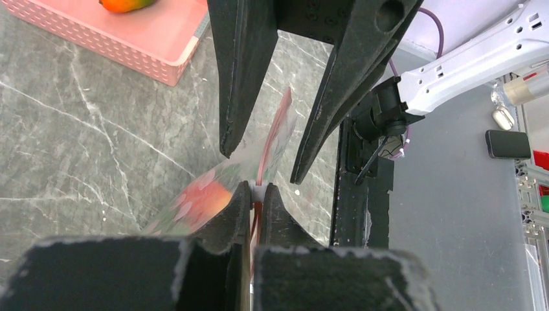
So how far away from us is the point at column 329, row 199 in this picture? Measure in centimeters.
It's roughly 52.1 cm from the lens.
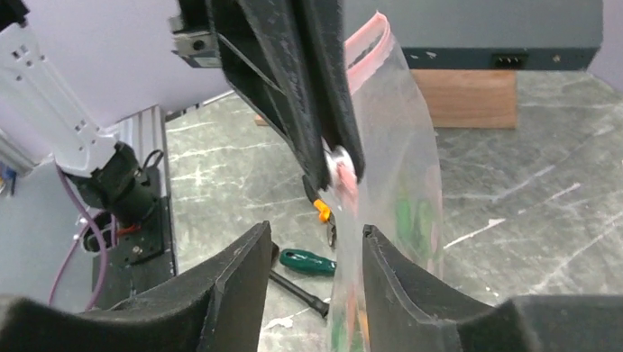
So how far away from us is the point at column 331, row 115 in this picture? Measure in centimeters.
It's roughly 15.0 cm from the lens.
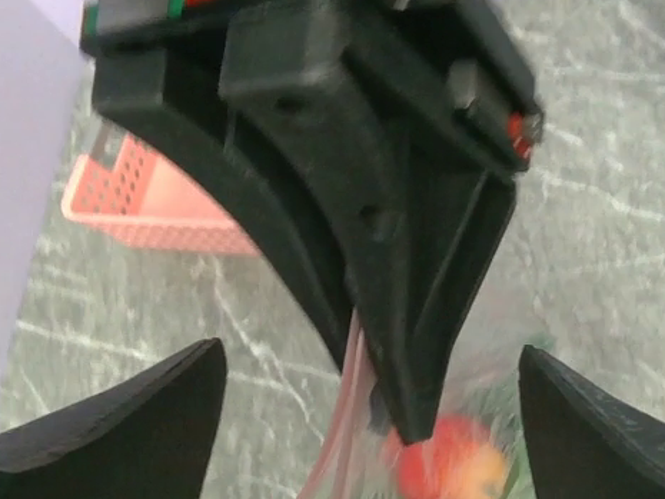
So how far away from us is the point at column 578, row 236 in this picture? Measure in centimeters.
It's roughly 50.3 cm from the lens.
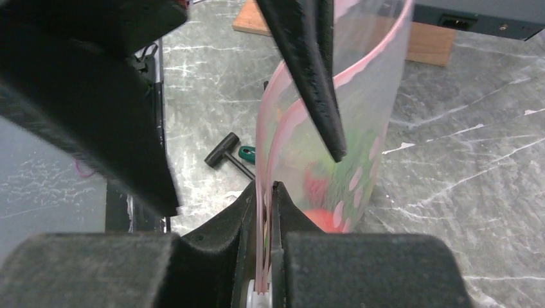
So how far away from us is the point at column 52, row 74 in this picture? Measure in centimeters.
It's roughly 9.3 cm from the lens.
